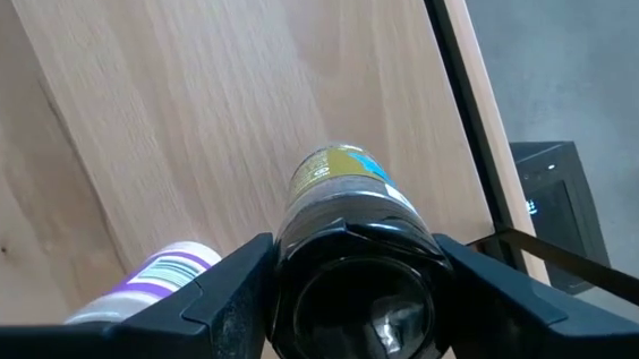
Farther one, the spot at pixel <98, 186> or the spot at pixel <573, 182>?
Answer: the spot at pixel <573, 182>
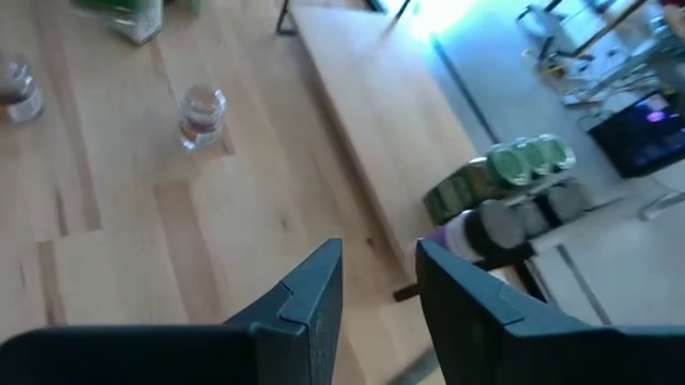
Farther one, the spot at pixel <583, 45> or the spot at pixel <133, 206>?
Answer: the spot at pixel <583, 45>
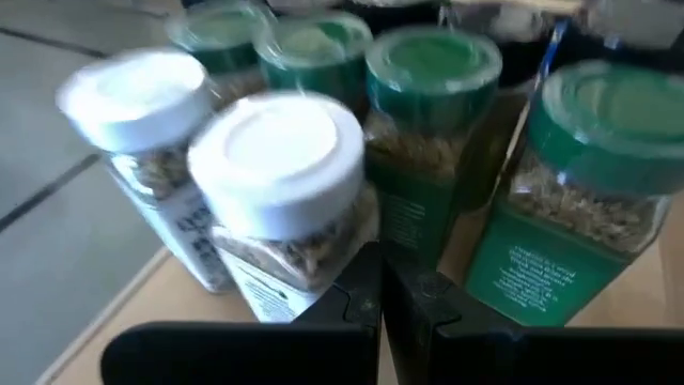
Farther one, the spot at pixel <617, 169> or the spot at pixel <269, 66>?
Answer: the spot at pixel <269, 66>
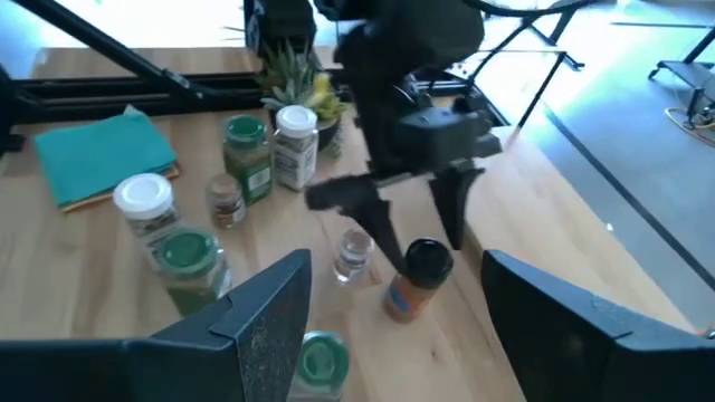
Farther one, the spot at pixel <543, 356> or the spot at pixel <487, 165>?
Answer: the spot at pixel <487, 165>
